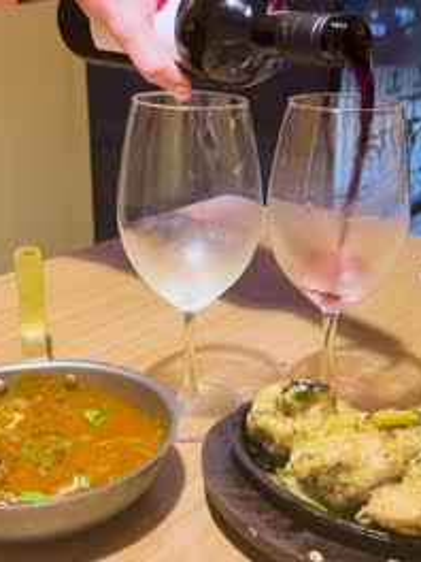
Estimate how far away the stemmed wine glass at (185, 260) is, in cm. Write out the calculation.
Opposite edges: (191, 93), (189, 438)
Real size ~ 26.3 cm
Size in pixels = sqrt((191 - 189)**2 + (438 - 93)**2) = 345 px
Focal length ~ 830 px
Depth = focal length * real size / size in pixels = 830 * 26.3 / 345 = 63.3 cm
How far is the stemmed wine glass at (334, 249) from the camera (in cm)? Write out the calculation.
Opposite edges: (334, 93), (349, 402)
Real size ~ 23.8 cm
Size in pixels = sqrt((349 - 334)**2 + (402 - 93)**2) = 309 px
Depth = focal length * real size / size in pixels = 830 * 23.8 / 309 = 63.9 cm
